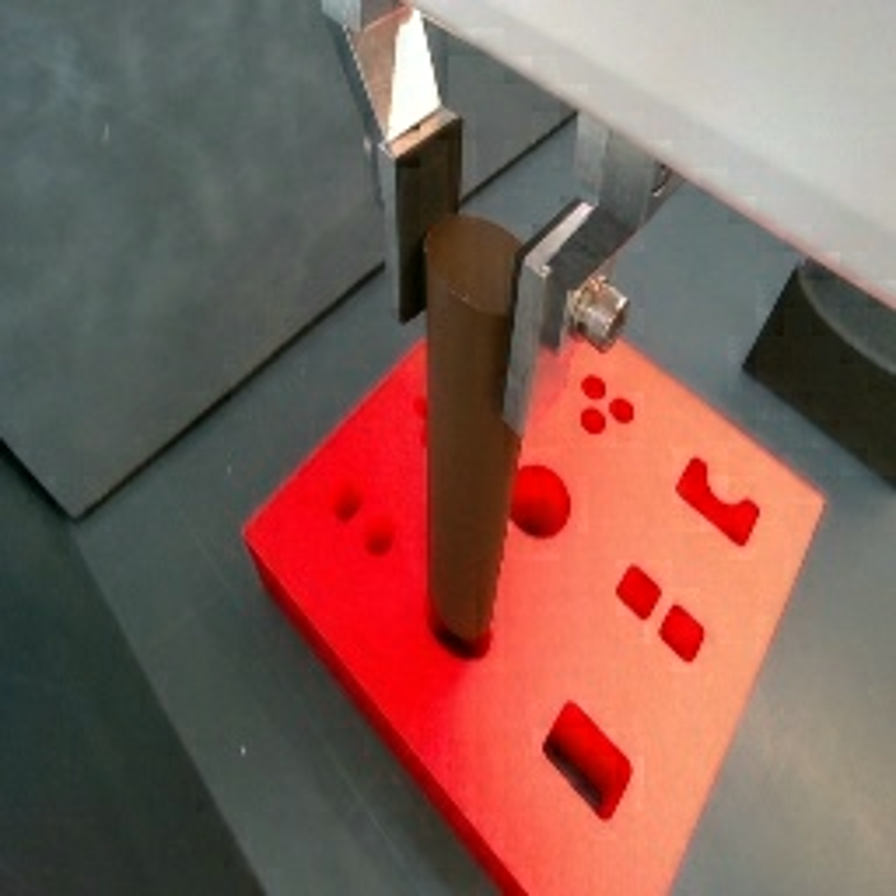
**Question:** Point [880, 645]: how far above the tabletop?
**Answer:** 0.0 cm.

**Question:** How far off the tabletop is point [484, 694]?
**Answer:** 4.9 cm.

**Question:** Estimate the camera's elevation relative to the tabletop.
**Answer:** 30.5 cm.

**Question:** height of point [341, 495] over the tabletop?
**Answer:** 4.2 cm.

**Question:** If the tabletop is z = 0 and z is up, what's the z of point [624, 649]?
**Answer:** 4.9 cm.

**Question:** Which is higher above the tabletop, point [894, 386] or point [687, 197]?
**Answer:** Point [894, 386].

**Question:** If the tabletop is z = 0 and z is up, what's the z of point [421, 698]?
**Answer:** 4.9 cm.

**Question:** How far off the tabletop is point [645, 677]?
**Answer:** 4.9 cm.

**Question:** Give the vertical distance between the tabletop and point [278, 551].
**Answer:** 5.0 cm.

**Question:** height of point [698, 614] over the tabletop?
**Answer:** 5.0 cm.

